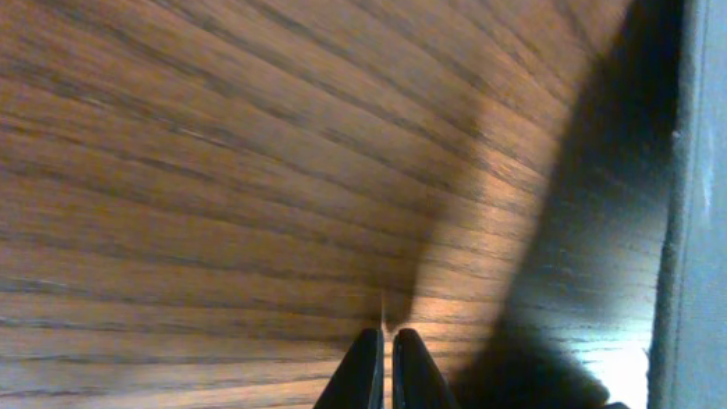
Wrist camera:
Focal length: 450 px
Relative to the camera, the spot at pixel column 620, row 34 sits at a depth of 3.8 in.
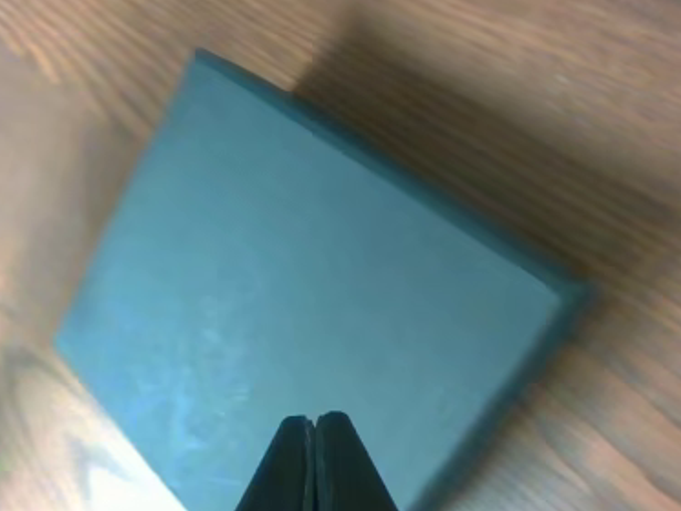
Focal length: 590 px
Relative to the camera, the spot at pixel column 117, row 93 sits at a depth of 16.5 in.
